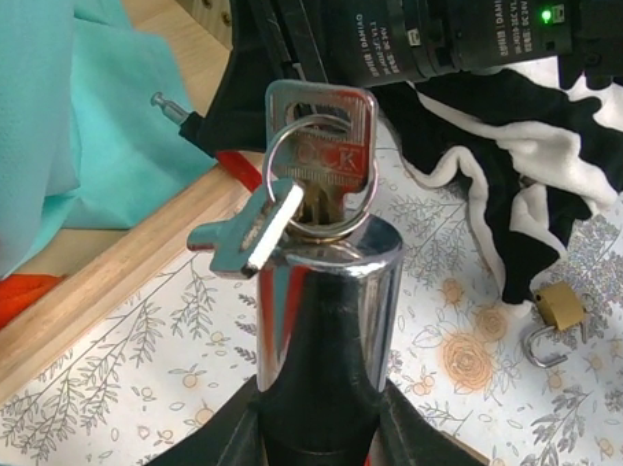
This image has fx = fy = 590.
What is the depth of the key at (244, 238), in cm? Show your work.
Physical size ≈ 1.8 cm
Edge pixels: (212, 259), (302, 202)
Size in pixels = √((302 − 212)² + (259 − 202)²) = 107 px
Depth = focal length × physical size / size in pixels = 590 × 1.8 / 107 = 9.9 cm
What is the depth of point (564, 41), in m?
0.23
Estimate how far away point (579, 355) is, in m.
0.47
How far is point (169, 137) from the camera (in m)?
0.41
